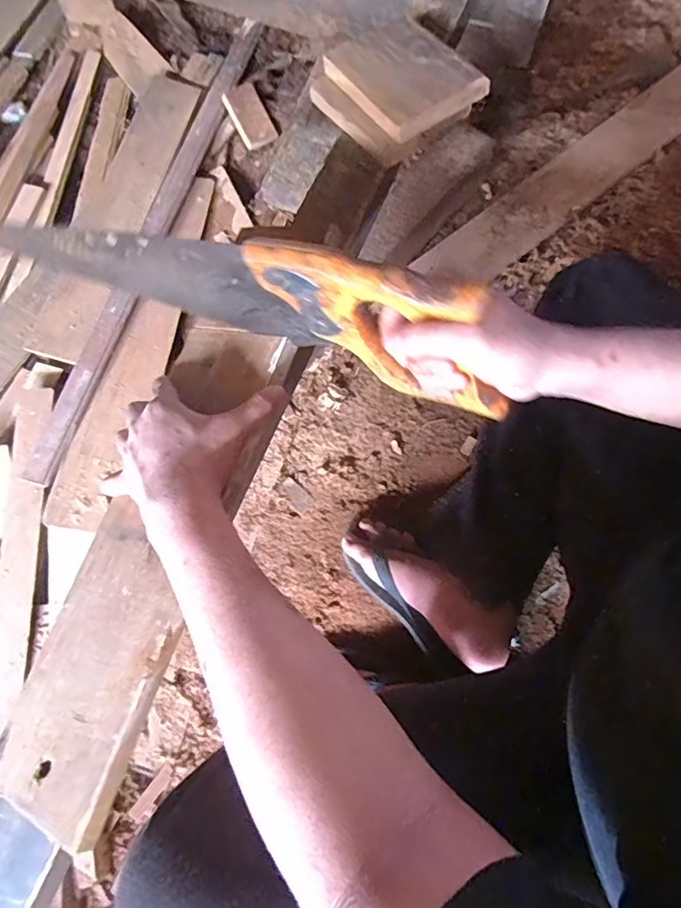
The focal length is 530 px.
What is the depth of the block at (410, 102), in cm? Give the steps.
Opposite edges: (340, 42), (442, 132)
Real size ≈ 13.9 cm
Size in pixels = sqrt((442 - 340)^2 + (132 - 42)^2) = 136 px
Distance from the camera = focal length * real size / size in pixels = 530 * 13.9 / 136 = 54.2 cm
